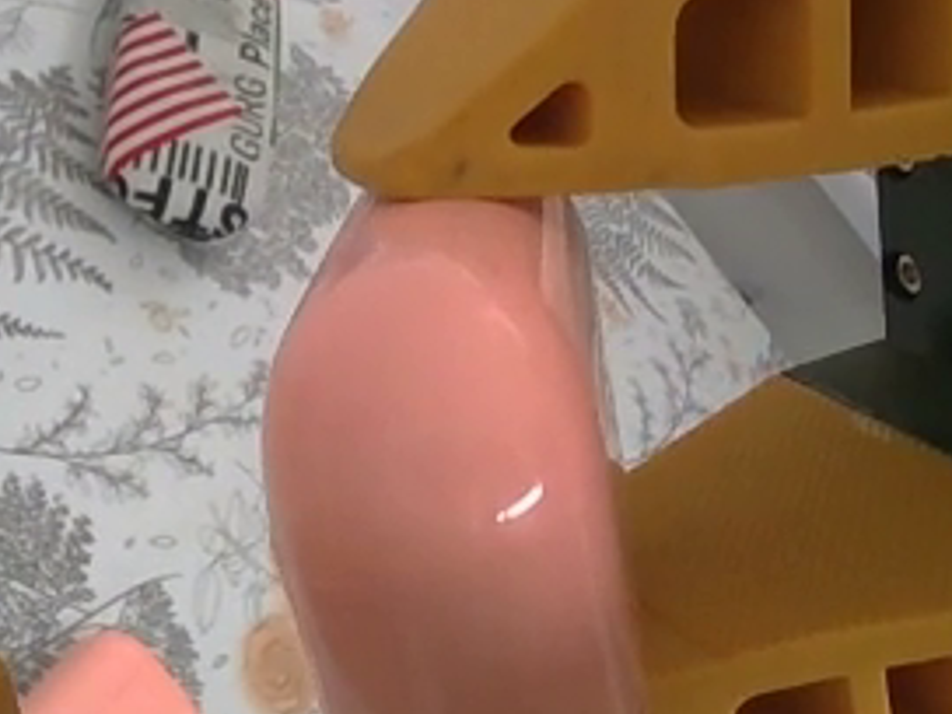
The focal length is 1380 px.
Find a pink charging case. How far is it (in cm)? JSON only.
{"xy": [442, 558], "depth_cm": 7.8}
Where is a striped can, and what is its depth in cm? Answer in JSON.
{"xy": [187, 82], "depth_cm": 47.2}
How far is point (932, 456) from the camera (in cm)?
14.5
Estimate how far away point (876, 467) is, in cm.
14.4
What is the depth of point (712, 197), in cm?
88.6
